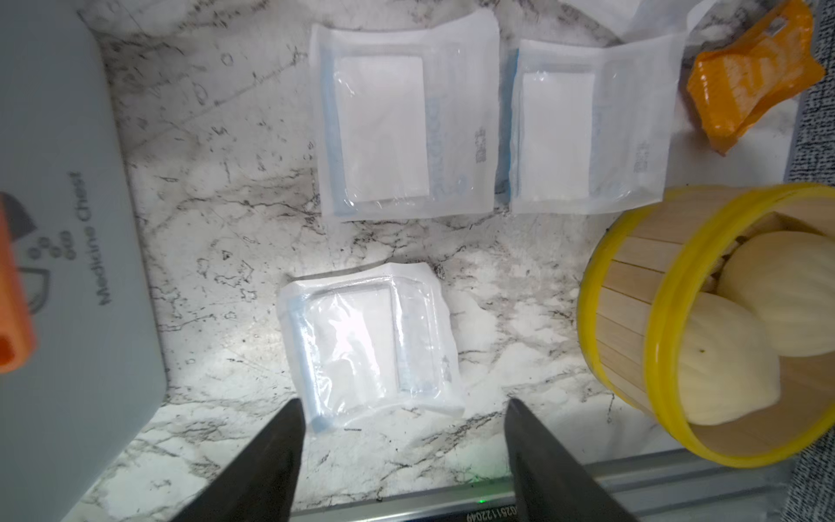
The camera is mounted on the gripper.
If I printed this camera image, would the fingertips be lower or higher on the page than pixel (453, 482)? higher
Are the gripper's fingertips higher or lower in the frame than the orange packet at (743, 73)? lower
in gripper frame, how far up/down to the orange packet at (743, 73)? up by 0.101 m
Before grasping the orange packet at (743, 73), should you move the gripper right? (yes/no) yes
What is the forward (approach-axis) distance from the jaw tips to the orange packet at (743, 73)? 0.162 m
